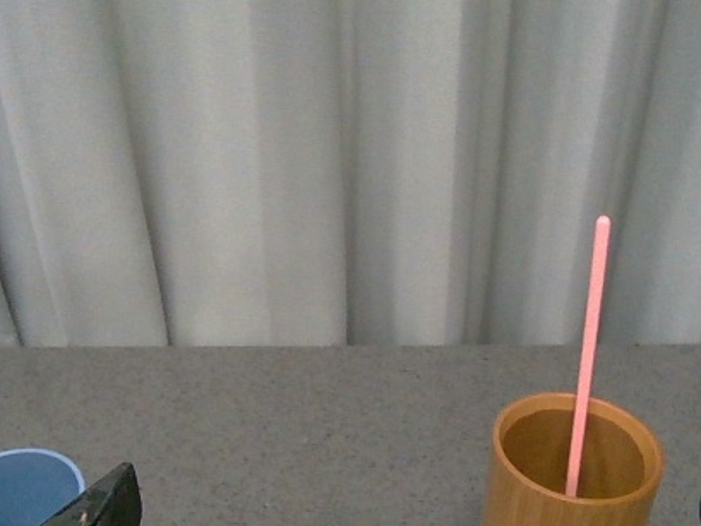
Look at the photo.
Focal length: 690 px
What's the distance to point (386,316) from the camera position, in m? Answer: 0.666 meters
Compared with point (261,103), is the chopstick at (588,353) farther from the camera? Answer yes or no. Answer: no
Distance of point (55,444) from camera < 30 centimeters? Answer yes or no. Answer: no
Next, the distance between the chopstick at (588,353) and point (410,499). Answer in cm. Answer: 18.3 centimeters
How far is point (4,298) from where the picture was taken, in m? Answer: 0.643 meters
